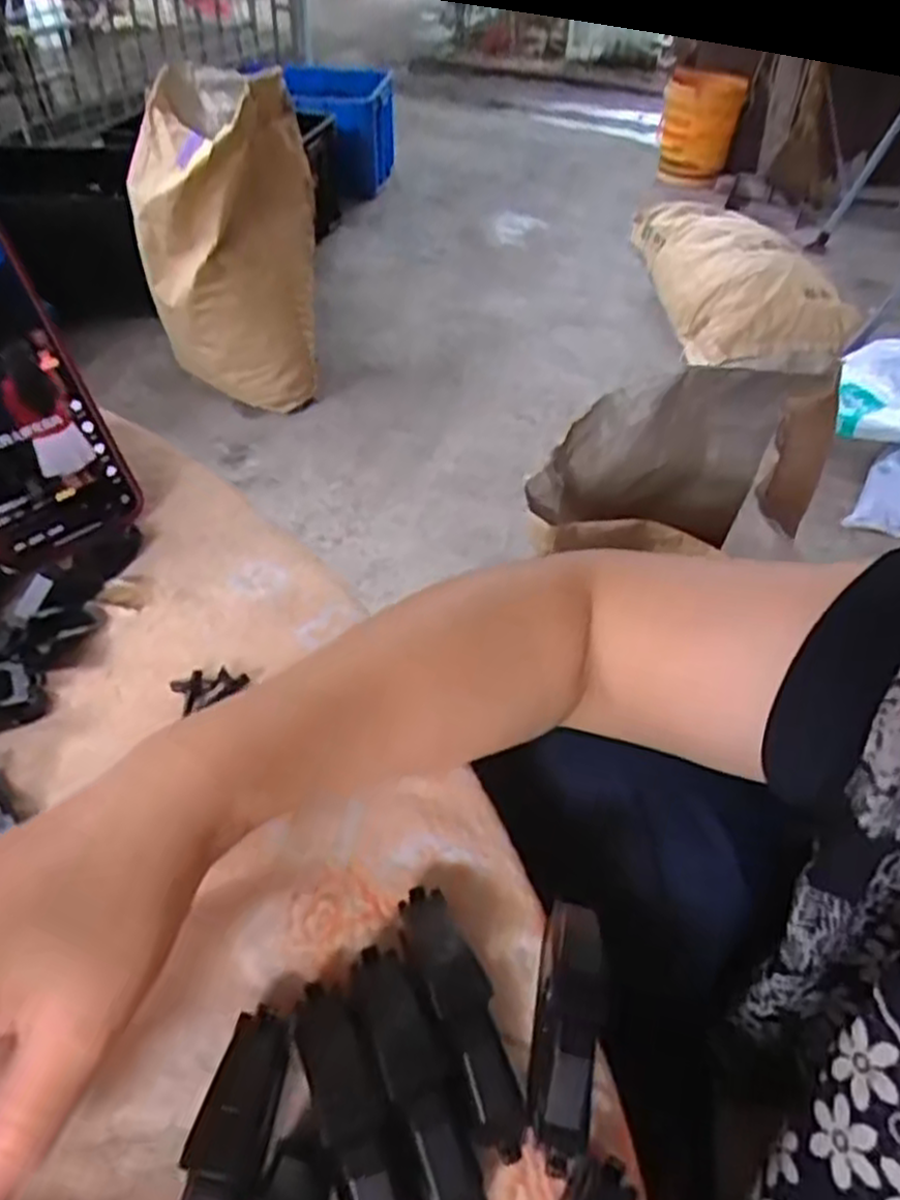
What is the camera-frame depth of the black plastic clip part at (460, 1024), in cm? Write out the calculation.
Edge pixels: (413, 889), (519, 1157)
True span parallel to the image plane ≈ 9.2 cm
Span in pixels = sqrt((519 - 413)^2 + (1157 - 889)^2) = 288 px
Focal length ≈ 800 px
Distance from the camera = focal length * true span / span in pixels = 800 * 9.2 / 288 = 25.6 cm
